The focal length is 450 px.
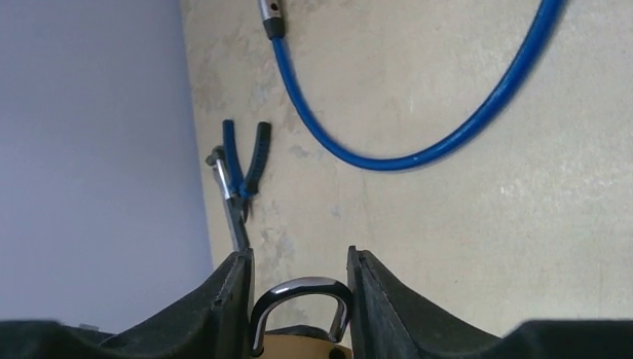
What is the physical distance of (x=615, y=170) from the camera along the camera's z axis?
28.1 cm

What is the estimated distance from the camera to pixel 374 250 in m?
0.451

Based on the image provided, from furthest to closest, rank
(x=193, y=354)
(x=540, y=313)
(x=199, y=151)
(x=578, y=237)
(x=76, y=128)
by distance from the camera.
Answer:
(x=199, y=151), (x=76, y=128), (x=540, y=313), (x=578, y=237), (x=193, y=354)

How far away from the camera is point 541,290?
32.2cm

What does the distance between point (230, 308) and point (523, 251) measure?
288 millimetres

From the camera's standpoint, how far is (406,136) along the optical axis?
0.410 m

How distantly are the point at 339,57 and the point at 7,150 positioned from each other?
499 millimetres

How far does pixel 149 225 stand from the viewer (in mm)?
723

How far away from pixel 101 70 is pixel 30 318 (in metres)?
0.391

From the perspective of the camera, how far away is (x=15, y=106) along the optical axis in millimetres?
641

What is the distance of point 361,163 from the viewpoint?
446 mm

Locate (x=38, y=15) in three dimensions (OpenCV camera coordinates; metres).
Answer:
(-0.435, -0.255, 0.681)

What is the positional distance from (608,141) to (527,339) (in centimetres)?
29.8

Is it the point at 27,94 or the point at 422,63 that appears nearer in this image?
the point at 422,63

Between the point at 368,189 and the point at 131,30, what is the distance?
55.7 centimetres

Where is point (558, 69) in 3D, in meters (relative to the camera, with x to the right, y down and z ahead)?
(0.164, -0.075, 0.303)

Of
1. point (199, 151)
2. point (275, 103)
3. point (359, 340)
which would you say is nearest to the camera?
point (359, 340)

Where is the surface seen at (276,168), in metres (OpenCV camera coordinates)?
(-0.052, -0.015, 0.578)

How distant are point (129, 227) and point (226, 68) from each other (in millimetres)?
295

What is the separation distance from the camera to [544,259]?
12.57 inches

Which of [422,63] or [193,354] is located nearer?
[193,354]

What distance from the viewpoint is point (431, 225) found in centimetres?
39.4

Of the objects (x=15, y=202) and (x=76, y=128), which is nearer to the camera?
(x=15, y=202)
